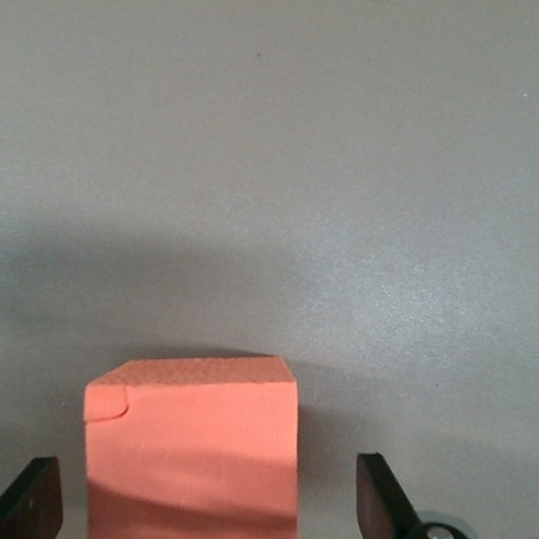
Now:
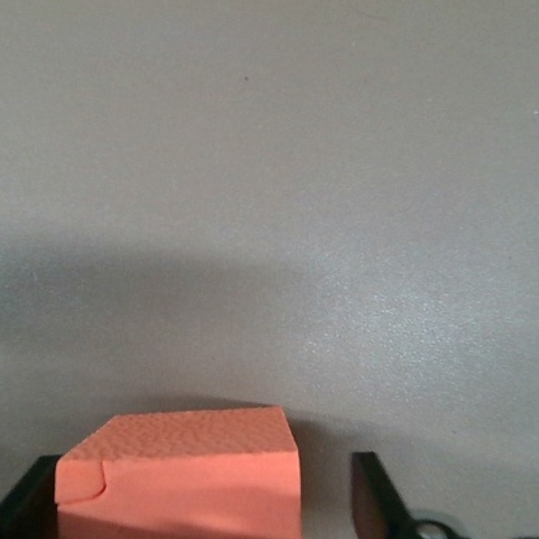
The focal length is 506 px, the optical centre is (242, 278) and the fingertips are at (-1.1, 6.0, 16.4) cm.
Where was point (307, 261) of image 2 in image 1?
[309, 225]
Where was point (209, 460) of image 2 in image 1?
[218, 388]
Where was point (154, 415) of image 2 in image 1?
[166, 360]
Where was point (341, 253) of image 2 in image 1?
[341, 219]
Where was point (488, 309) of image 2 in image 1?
[473, 275]
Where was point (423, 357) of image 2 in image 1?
[412, 316]
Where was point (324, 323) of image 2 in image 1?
[323, 283]
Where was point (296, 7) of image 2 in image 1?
out of view
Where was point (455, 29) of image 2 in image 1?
[454, 14]
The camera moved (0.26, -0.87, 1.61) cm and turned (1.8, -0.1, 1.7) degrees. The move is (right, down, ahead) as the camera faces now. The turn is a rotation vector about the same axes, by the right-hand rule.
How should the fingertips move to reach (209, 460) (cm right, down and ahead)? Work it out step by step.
Match in image 1: (218, 388)
Lens distortion: small
With the camera's turn undone = (218, 388) rotated by (-1.8, 0.1, -1.7) degrees = (222, 405)
Shift in y = 405 - 460 = -55 px
Pixels from centre = 405 - 278 = 127 px
Depth = (focal length · move down - pixels from centre · move ahead) / shift = (506 · (-0.87) - 127 · 1.61) / (-55) = (-440.22 - 204.47) / (-55) = -644.69 / (-55) = 11.7 cm
Right of the camera = (x - centre x) · depth / focal length = (209 - 242) · 11.7 / 506 = -0.8 cm
Down from the camera = (y - centre y) · depth / focal length = (460 - 278) · 11.7 / 506 = 4.2 cm
From the fingertips = (right, down, depth) - fingertips = (-0.8, 4.2, 11.7) - (-1.1, 6.0, 16.4) = (0.3, -1.8, -4.7) cm
Would the fingertips close on that exact spot? no
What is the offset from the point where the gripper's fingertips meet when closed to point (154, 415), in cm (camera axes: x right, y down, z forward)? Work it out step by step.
Match in image 1: (166, 360)
Lens distortion: small
With the camera's turn undone = (166, 360) rotated by (-1.8, 0.1, -1.7) degrees = (169, 379)
Shift in y = 379 - 415 = -36 px
Pixels from centre = 379 - 278 = 101 px
Depth = (focal length · move down - pixels from centre · move ahead) / shift = (506 · (-0.87) - 101 · 1.61) / (-36) = (-440.22 - 162.61) / (-36) = -602.83 / (-36) = 16.7 cm
Right of the camera = (x - centre x) · depth / focal length = (154 - 242) · 16.7 / 506 = -2.9 cm
Down from the camera = (y - centre y) · depth / focal length = (415 - 278) · 16.7 / 506 = 4.5 cm
From the fingertips = (right, down, depth) - fingertips = (-2.9, 4.5, 16.7) - (-1.1, 6.0, 16.4) = (-1.8, -1.5, 0.3) cm
Would the fingertips close on that exact spot? maybe
